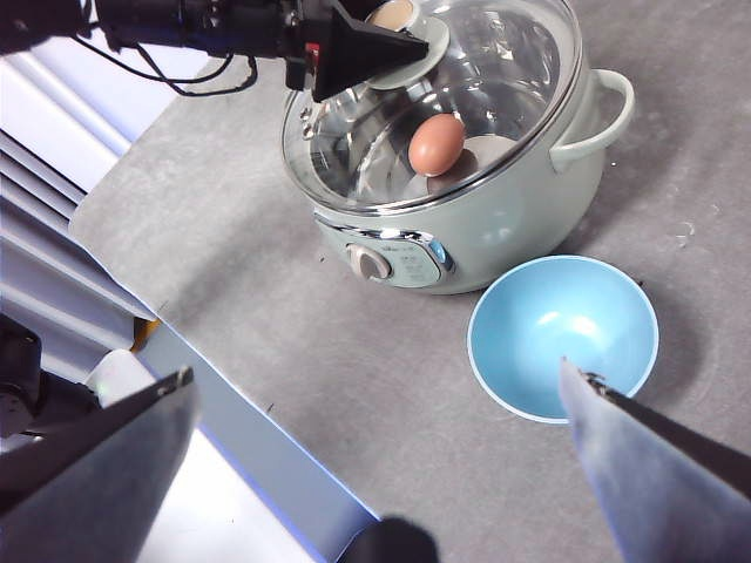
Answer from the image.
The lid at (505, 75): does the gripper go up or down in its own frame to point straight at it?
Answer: In the gripper's own frame, pointing straight at the lid at (505, 75) requires the gripper to move up.
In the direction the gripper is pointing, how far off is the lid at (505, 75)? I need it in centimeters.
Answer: 37.6 centimeters more.
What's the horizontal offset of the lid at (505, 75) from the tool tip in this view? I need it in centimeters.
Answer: For the lid at (505, 75): 10.5 centimeters to the right.
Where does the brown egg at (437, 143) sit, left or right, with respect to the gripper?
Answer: For the brown egg at (437, 143), it's right.
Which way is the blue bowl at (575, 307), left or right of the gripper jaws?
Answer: Right!
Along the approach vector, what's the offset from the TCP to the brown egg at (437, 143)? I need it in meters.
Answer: Approx. 0.335 meters.
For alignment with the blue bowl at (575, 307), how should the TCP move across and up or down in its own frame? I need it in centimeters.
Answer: To line the gripper up with the blue bowl at (575, 307) in its own frame, it should move 14.1 centimeters to the right and 8.8 centimeters down.
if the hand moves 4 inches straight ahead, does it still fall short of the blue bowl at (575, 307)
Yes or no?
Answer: Yes.
